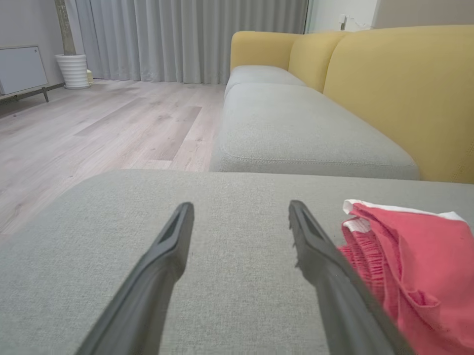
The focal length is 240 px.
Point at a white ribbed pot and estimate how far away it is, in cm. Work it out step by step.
Pixel: (71, 63)
Endpoints: (61, 72), (86, 69)
Apparent size = √((86 − 61)² + (72 − 69)²) = 25 px
True size ≈ 27.9 cm
Depth = focal length × true size / apparent size = 240 × 27.9 / 25 = 267.8 cm
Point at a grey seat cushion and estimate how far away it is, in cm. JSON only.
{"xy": [25, 306], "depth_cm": 21.2}
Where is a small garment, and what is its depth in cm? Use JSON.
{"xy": [411, 253], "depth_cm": 20.4}
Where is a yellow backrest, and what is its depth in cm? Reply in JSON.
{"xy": [449, 85], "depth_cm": 59.6}
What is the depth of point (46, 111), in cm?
198.6
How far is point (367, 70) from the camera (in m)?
1.003
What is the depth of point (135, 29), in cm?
321.0
